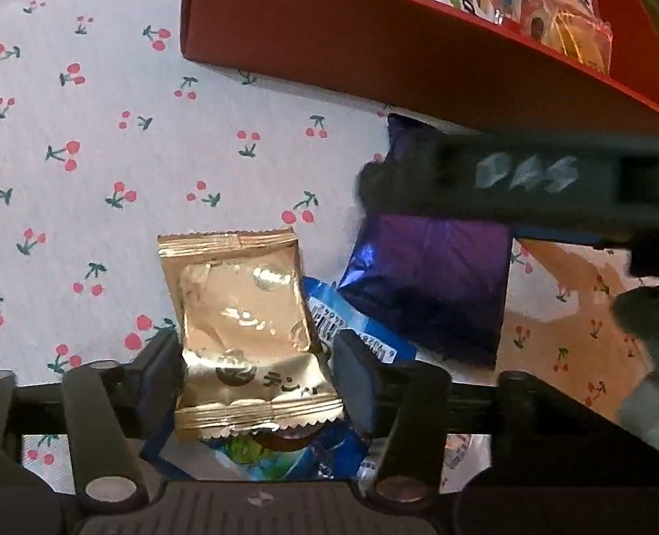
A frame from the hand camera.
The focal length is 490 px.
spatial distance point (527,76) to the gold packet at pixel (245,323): 0.17 metres.
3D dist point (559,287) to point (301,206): 0.14 metres.
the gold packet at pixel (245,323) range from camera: 0.15 metres.
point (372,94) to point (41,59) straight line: 0.16 metres.
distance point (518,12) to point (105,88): 0.25 metres.
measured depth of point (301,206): 0.20 metres.
